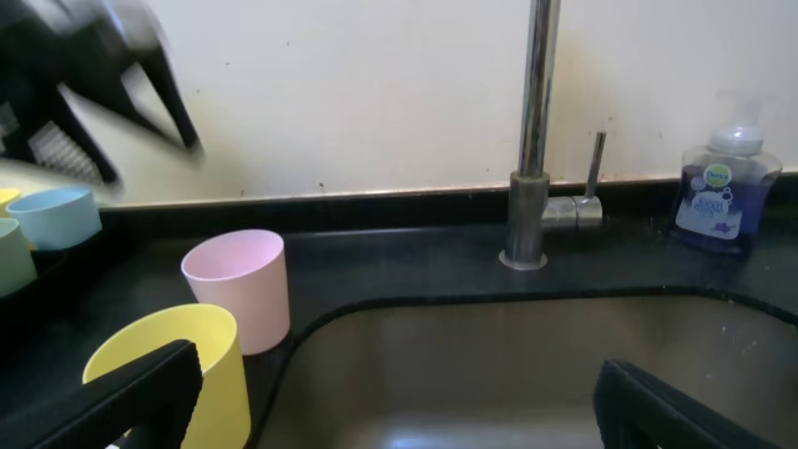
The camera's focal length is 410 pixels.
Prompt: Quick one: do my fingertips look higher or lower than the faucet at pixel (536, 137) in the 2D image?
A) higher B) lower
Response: B) lower

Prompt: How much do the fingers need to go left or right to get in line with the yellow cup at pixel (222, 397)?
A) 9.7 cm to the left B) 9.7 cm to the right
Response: A) 9.7 cm to the left

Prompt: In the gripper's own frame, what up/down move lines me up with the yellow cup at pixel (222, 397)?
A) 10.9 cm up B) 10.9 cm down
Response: B) 10.9 cm down

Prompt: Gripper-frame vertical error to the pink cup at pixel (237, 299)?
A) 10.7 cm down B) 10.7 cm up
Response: A) 10.7 cm down

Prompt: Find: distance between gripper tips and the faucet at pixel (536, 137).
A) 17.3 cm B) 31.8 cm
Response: B) 31.8 cm

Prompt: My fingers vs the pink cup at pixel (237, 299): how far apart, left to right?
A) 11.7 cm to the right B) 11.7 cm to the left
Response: B) 11.7 cm to the left

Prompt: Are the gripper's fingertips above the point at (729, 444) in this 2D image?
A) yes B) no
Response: A) yes

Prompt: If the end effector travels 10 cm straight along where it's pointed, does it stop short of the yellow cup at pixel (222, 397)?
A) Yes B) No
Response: B) No

